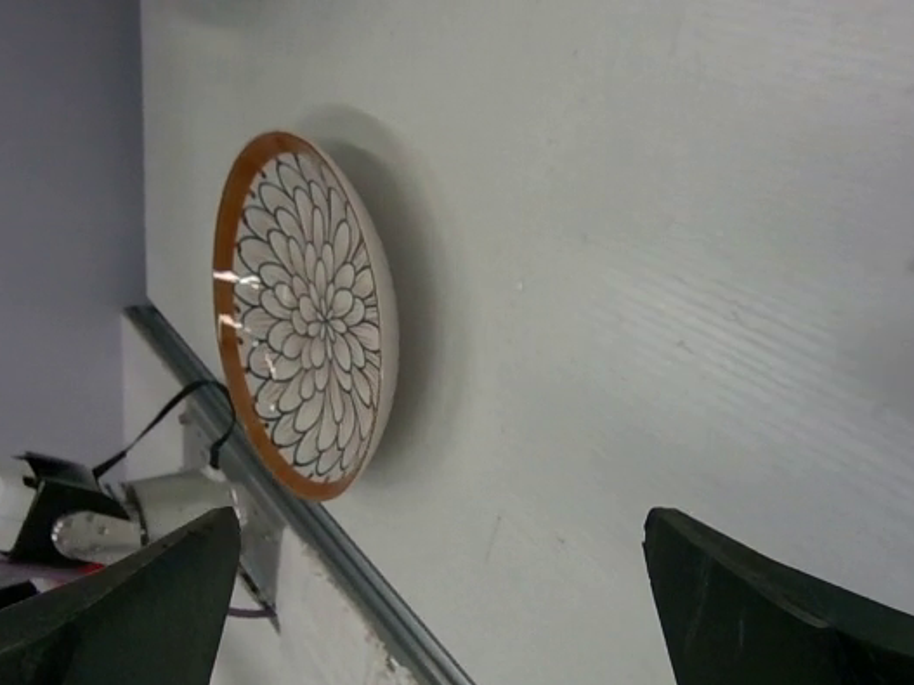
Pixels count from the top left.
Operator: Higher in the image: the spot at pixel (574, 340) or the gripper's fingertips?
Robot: The spot at pixel (574, 340)
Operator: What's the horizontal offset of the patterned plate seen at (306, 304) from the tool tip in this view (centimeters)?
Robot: Left 8.0 cm
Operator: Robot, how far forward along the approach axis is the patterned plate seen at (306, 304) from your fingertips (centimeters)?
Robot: 24.3 cm
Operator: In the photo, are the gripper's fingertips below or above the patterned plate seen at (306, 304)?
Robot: Below
